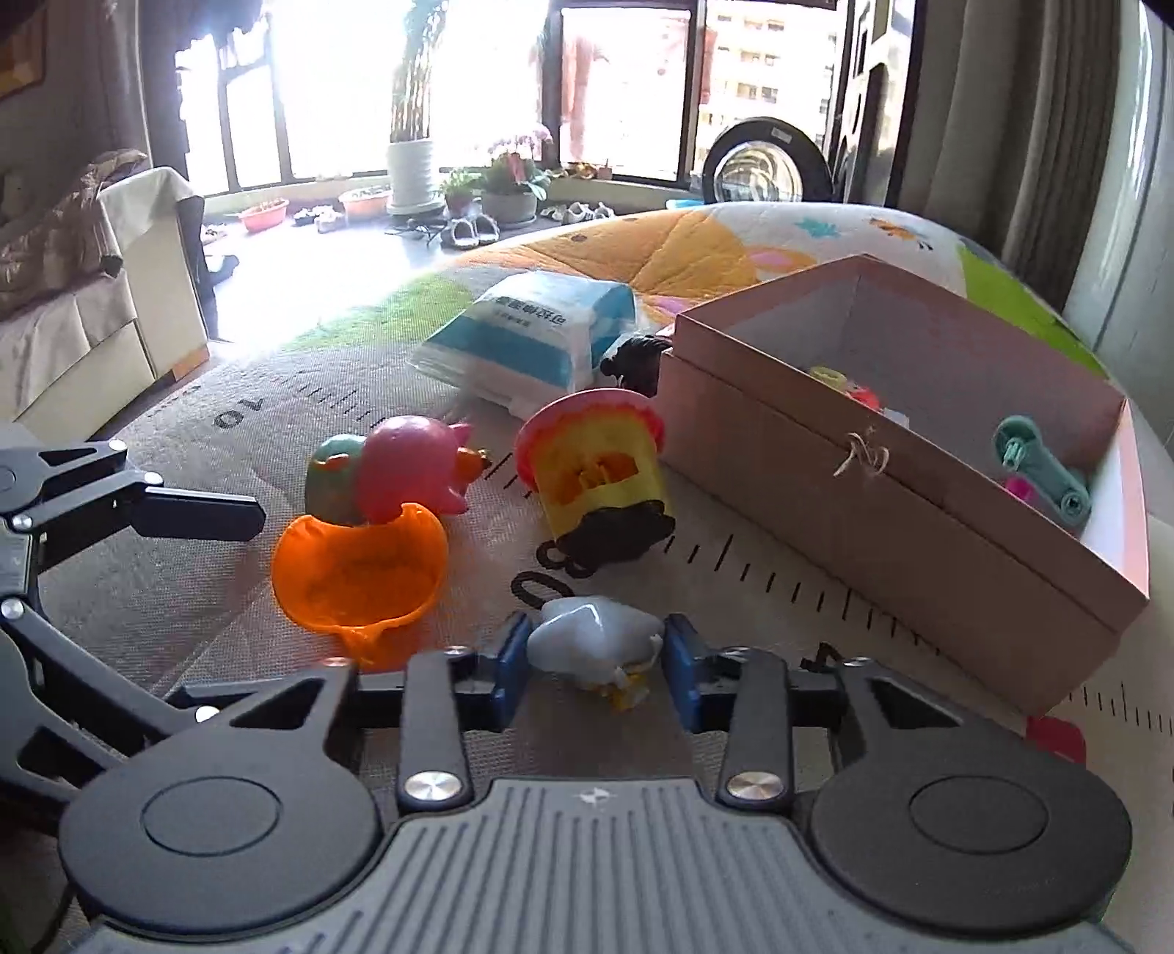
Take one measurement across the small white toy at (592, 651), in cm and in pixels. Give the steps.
Physical span ≈ 2.3 cm
Endpoints: (579, 686), (613, 600)
Apparent span = √((613 − 579)² + (686 − 600)²) = 92 px
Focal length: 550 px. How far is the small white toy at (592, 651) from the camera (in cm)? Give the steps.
Distance from the camera = focal length × physical span ÷ apparent span = 550 × 2.3 ÷ 92 = 13.8 cm
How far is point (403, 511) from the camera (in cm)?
18.4
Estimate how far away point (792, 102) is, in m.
1.815
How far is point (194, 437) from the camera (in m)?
0.234
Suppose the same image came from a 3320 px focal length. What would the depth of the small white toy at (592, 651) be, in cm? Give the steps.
Distance from the camera = focal length × physical span ÷ apparent span = 3320 × 2.3 ÷ 92 = 83.0 cm
